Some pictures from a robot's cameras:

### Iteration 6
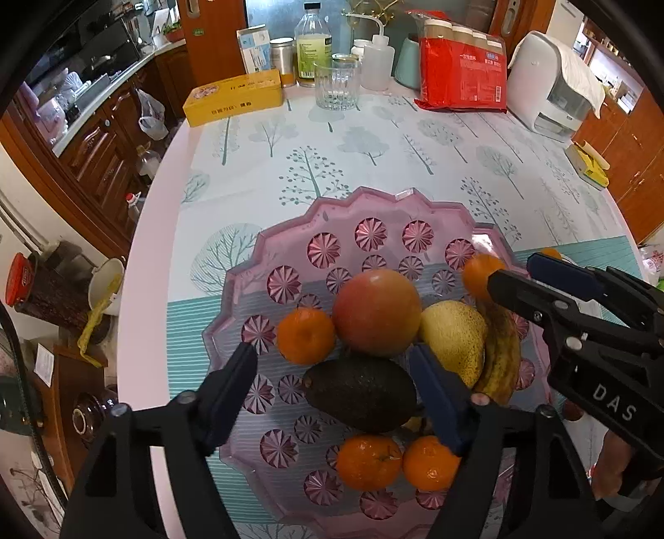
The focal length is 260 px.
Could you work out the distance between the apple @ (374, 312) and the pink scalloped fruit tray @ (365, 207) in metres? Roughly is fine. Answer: approx. 0.09 meters

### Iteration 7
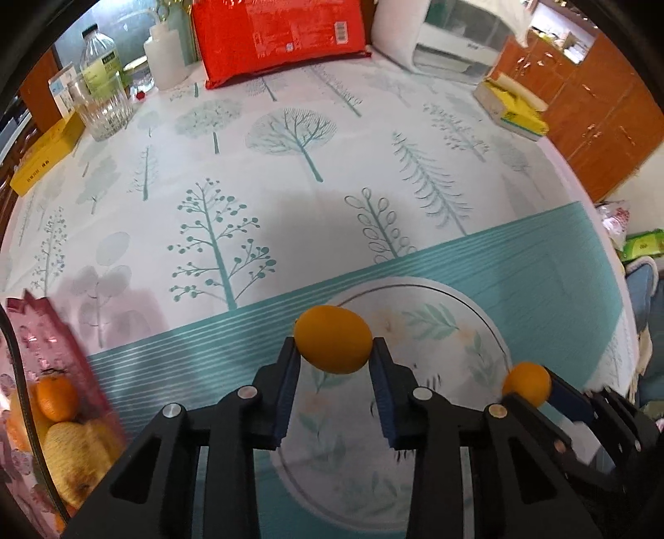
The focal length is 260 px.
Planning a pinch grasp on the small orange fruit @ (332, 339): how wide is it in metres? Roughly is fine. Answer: approx. 0.04 meters
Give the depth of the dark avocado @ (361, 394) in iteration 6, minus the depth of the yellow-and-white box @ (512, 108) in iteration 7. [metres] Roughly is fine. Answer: -0.12 meters
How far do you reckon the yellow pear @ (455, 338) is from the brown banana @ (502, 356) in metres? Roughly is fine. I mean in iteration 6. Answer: approx. 0.05 meters
